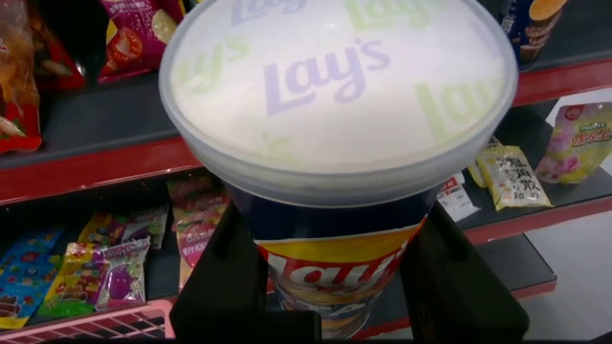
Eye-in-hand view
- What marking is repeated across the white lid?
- The brand name Lay's is repeated across it in pale purple and green lettering.
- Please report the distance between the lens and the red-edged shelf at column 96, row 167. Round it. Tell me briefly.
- 36 cm.
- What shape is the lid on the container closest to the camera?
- The lid is round.
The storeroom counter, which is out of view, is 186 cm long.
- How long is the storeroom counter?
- 186 cm
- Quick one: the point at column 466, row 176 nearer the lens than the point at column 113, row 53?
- no
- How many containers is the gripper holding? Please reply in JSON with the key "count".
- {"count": 1}
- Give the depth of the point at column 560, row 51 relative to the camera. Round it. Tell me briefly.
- About 40 cm from the camera.
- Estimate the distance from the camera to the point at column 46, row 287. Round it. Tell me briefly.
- Estimated at 70 cm.
